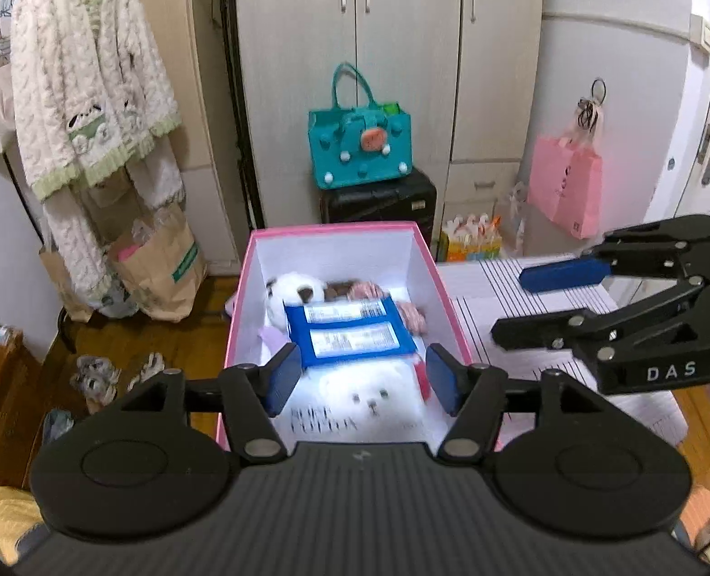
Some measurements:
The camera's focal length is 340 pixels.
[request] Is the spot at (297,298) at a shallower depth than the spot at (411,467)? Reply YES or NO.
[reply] NO
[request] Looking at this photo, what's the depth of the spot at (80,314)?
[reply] 105.9 cm
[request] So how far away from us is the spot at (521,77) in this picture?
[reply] 97.3 cm
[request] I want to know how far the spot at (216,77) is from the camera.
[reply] 99.8 cm
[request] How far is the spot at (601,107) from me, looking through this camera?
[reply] 72.4 cm
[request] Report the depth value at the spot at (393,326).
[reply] 37.4 cm
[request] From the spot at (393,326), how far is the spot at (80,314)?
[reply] 136.4 cm
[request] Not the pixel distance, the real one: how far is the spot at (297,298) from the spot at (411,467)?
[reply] 33.6 cm
